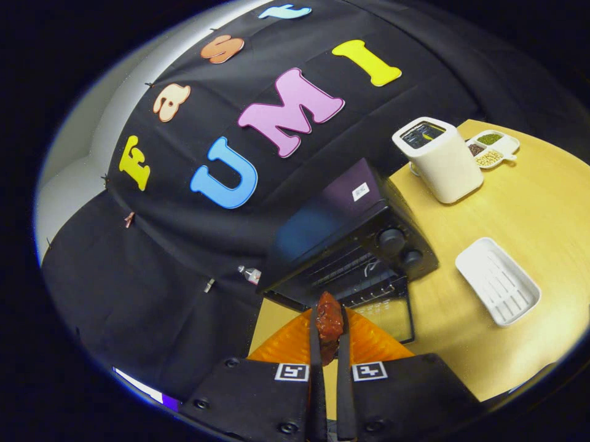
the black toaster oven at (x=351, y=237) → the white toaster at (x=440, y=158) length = 24.8cm
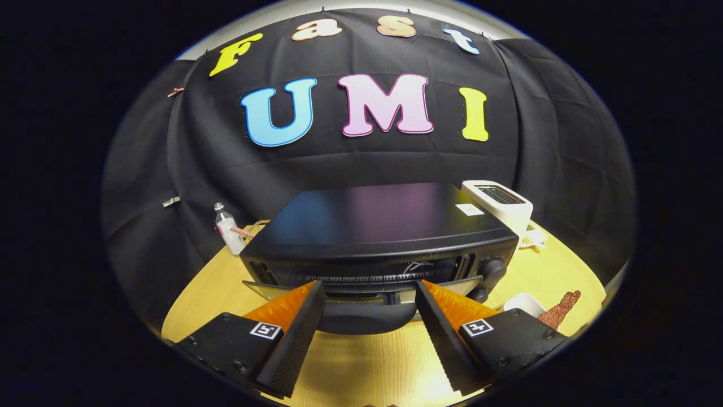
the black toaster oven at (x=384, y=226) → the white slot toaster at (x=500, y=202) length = 31.1cm
